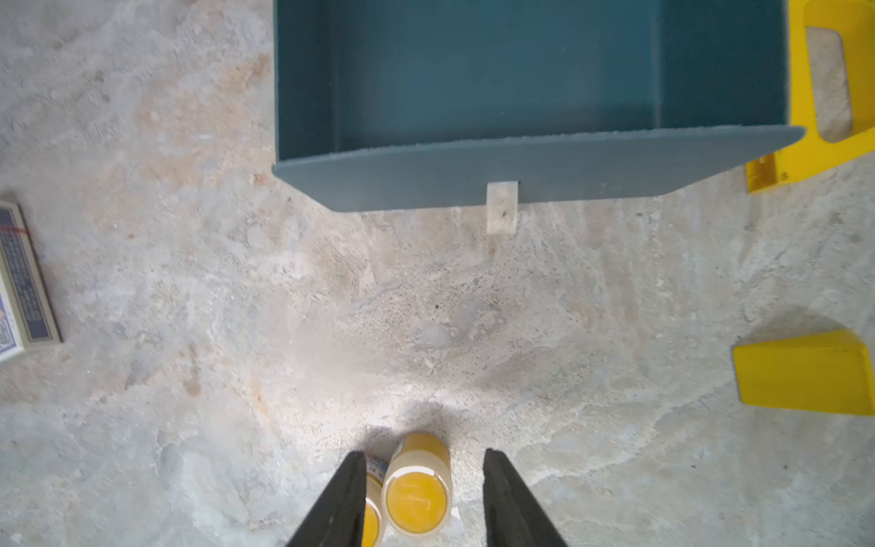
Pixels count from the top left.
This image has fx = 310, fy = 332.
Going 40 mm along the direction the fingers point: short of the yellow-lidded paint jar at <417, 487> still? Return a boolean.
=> False
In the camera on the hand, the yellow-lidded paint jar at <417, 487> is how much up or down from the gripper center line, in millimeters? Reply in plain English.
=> Move 55 mm down.
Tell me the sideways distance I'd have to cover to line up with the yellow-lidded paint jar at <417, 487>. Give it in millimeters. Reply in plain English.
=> That's 4 mm to the left.
